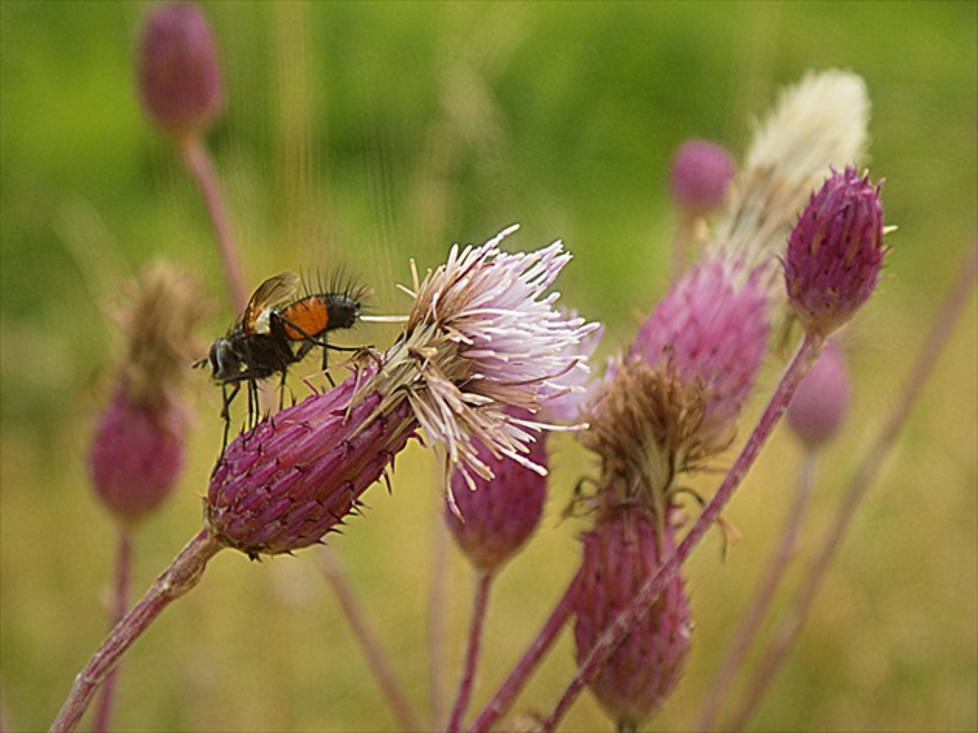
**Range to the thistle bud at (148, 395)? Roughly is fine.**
About 18 centimeters from the camera.

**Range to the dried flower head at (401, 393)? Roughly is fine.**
About 13 centimeters from the camera.

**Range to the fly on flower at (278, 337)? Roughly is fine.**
About 14 centimeters from the camera.

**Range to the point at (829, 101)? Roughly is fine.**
About 17 centimeters from the camera.

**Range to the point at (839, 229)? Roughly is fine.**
About 13 centimeters from the camera.

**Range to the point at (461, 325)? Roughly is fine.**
About 12 centimeters from the camera.

